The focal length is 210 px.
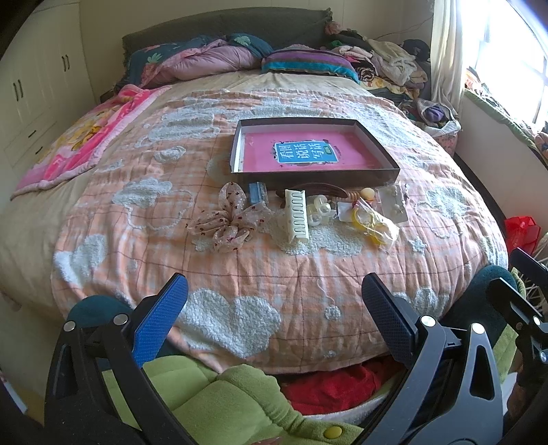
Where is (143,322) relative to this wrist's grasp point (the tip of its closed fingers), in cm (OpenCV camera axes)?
(-5.1, 0.6, -6.7)

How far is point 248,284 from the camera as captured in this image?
24.7 centimetres

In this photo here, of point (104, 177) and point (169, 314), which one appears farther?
point (104, 177)

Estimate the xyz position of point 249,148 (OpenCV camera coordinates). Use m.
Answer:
(-0.052, -0.149, 0.435)

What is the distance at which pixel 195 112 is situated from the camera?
0.60 metres

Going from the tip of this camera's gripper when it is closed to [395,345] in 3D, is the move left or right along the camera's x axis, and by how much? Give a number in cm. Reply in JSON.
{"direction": "right", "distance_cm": 5.2}

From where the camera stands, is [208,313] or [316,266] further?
[316,266]

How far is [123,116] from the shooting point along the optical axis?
672 millimetres

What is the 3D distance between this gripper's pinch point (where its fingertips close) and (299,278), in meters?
0.13

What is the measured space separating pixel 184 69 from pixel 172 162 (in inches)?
42.51

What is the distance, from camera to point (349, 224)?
309mm

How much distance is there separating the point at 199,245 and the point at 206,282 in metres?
0.06

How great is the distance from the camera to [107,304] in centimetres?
20.4

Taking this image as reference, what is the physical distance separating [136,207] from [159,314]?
1.036 ft

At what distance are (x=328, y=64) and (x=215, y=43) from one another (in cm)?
76.8

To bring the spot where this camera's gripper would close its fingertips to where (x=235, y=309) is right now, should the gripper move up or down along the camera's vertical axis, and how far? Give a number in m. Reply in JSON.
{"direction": "down", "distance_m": 0.074}

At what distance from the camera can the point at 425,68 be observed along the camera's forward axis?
1.16 metres

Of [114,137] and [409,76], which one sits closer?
[114,137]

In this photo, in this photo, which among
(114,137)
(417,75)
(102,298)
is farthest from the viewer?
(417,75)

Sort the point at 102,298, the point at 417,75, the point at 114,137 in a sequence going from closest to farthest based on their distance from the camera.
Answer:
the point at 102,298 → the point at 114,137 → the point at 417,75

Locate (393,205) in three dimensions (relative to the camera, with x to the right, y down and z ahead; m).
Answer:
(0.193, -0.020, 0.300)

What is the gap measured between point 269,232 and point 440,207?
13.82 inches

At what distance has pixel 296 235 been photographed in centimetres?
26.6

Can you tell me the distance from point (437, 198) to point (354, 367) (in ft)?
1.20

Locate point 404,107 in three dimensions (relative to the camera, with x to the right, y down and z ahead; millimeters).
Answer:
(1052, -885, 1284)

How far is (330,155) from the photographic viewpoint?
41.1cm

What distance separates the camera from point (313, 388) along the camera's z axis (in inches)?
9.46
